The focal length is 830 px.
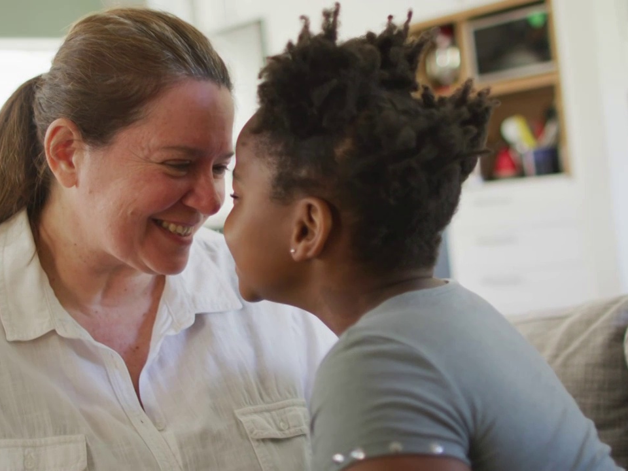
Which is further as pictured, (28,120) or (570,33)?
(570,33)

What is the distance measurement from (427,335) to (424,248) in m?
0.17

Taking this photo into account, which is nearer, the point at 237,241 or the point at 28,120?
the point at 237,241

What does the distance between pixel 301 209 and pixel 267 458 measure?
529 millimetres

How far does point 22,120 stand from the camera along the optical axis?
4.75 ft

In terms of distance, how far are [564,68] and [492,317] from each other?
3.48m

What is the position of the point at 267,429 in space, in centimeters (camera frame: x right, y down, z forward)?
(-8, 31, 134)

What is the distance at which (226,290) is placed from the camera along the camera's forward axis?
1496 millimetres

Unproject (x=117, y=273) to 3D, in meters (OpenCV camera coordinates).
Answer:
(-0.34, 0.06, 1.43)

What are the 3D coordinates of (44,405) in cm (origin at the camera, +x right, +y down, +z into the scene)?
(-40, 25, 121)

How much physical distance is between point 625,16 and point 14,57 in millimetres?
3273

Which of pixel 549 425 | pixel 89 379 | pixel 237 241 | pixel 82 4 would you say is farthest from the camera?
pixel 82 4

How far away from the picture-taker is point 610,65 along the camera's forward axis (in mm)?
3954

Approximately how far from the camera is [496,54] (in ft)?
15.0

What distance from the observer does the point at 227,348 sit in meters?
1.42

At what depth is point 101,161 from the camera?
132 centimetres

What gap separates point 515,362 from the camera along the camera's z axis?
0.88 meters

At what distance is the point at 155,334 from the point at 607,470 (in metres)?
0.75

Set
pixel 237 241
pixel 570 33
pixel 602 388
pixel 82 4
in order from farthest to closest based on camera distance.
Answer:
pixel 82 4 → pixel 570 33 → pixel 602 388 → pixel 237 241

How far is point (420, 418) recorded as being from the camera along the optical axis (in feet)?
2.52

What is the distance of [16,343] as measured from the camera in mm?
1259

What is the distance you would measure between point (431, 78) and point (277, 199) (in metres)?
4.02

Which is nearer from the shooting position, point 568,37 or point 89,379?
point 89,379
